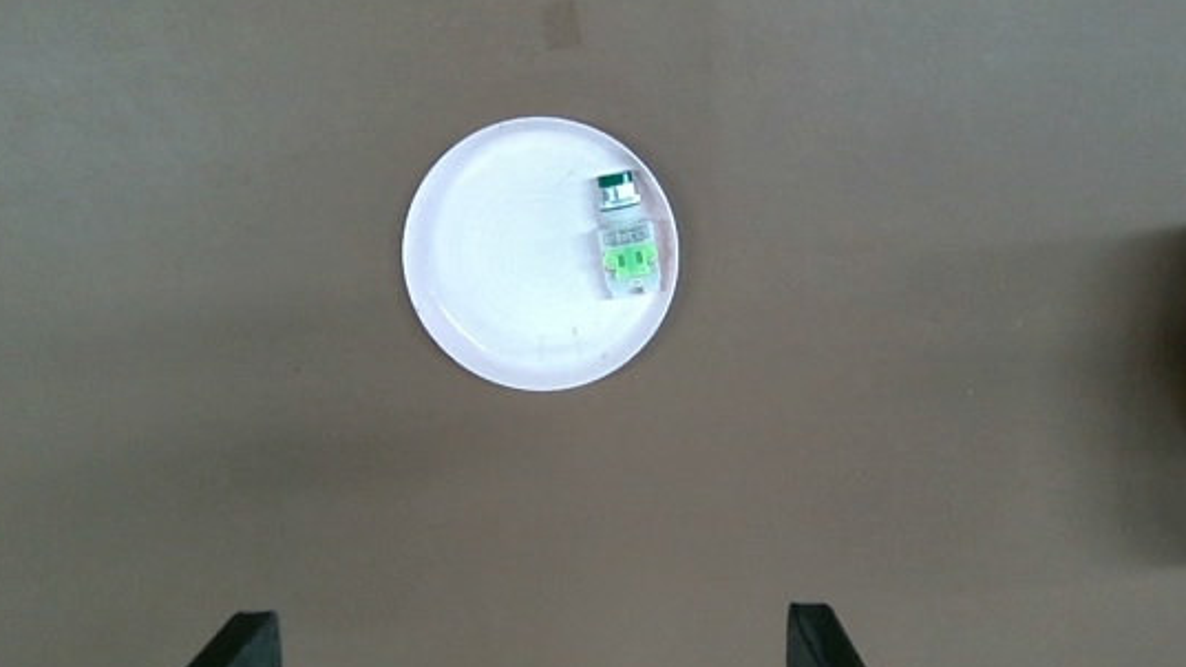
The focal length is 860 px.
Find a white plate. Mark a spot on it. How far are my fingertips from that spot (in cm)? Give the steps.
Where the fingertips would meet: pixel (540, 624), depth ≈ 16.4 cm
White plate: pixel (502, 263), depth ≈ 59.0 cm
Forward = object depth − fingertip depth = 59.0 − 16.4 = 42.6 cm
Right of the fingertips ≈ -5.3 cm
Down from the fingertips ≈ -8.8 cm
Straight-line distance = √(forward² + right² + down²) = √(42.6² + (-5.3)² + (-8.8)²) = 43.8 cm
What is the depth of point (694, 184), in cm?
58.4
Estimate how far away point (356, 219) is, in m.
0.59
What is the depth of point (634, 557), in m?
0.63
